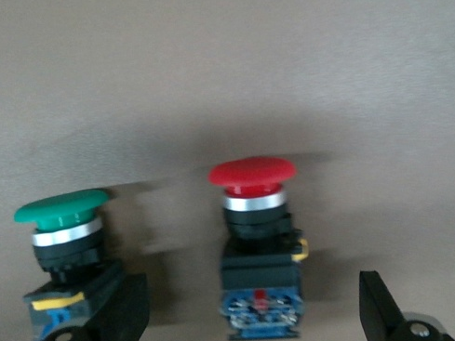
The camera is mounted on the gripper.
**Question:** When the wrist drifts left in the image from above the red cap at (255, 177), is it going away from or toward the green-capped button at (65, 211)?
A: away from
B: toward
**Answer:** B

**Question:** Pulling a string tight with the green-capped button at (65, 211) as the anchor and the red cap at (255, 177) as the far end, which way does it stretch in the image, left or right?
A: left
B: right
**Answer:** B

